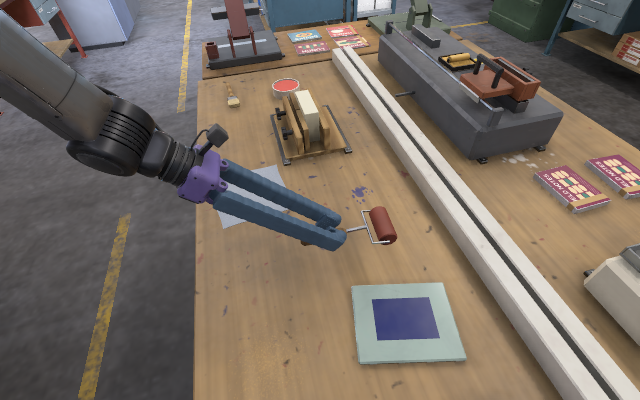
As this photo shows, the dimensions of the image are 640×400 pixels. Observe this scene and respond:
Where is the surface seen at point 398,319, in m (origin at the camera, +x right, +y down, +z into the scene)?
(0.157, 0.240, 0.651)

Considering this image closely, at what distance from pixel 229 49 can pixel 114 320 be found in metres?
1.449

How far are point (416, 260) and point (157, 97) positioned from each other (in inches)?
127.26

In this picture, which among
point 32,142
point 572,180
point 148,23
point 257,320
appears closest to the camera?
point 257,320

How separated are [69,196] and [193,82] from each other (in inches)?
66.40

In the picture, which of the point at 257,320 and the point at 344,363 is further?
the point at 257,320

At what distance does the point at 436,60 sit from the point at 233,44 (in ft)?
3.322

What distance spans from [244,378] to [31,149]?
3.122 metres

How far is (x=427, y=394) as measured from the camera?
56.8 centimetres

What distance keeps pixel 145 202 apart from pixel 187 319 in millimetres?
963

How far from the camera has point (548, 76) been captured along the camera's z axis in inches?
122.95

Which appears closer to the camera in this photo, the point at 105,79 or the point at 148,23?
the point at 105,79

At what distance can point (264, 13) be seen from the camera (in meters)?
3.015

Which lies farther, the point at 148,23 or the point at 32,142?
the point at 148,23

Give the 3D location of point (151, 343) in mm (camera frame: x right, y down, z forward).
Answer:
(-792, 674, 1525)

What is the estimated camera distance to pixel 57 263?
1864 millimetres

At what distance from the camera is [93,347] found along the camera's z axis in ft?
5.001

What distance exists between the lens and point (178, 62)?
3726mm

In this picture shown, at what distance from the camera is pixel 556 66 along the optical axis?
10.685ft

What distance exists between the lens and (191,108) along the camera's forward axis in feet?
9.844

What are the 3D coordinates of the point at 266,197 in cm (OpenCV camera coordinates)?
(-10.1, -0.5, 61.5)

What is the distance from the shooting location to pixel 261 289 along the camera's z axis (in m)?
0.722

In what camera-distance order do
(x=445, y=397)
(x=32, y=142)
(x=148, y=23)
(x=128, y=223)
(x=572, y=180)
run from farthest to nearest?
1. (x=148, y=23)
2. (x=32, y=142)
3. (x=128, y=223)
4. (x=572, y=180)
5. (x=445, y=397)
